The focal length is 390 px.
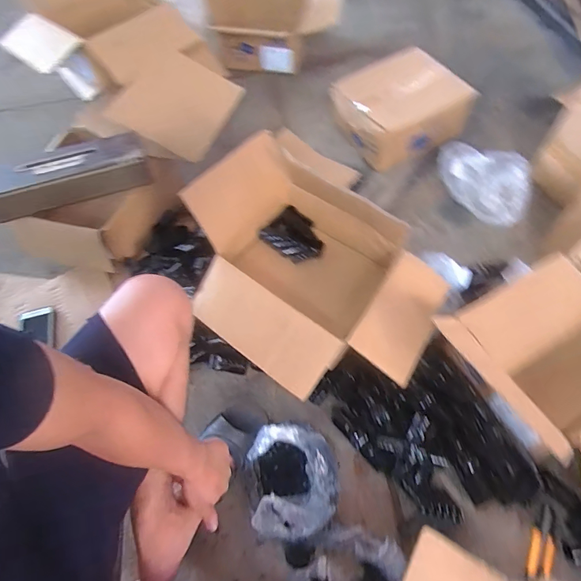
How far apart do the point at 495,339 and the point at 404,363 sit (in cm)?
19.0

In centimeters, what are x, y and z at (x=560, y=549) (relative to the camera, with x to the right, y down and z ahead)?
(47.0, 45.0, 68.4)

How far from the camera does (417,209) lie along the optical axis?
1.08 metres

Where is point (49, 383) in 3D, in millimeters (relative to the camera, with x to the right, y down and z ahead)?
(-228, 88, 371)

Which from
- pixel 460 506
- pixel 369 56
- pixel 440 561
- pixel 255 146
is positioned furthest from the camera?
pixel 369 56

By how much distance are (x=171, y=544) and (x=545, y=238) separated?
3.477 feet

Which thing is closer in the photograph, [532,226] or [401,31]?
[532,226]

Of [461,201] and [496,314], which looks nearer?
[496,314]

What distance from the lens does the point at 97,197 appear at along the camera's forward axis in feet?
3.36

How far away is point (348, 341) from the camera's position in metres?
0.72

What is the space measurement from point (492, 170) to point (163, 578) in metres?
1.12

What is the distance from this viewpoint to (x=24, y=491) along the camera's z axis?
52.0 centimetres

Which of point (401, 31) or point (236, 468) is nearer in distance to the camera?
point (236, 468)

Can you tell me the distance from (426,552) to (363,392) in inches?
11.69

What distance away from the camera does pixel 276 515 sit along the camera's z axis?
0.69m

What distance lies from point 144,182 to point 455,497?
1006mm

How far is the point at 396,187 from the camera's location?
109.1 centimetres

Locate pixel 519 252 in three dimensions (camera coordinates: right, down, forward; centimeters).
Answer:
(59.7, -10.0, 102.4)

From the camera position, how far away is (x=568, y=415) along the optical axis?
0.79m

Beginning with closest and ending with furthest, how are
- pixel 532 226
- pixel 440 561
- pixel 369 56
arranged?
pixel 440 561 → pixel 532 226 → pixel 369 56

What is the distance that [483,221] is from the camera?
1.03 metres

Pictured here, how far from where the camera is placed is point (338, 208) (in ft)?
3.10

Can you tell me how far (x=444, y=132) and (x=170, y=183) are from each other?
2.585 ft
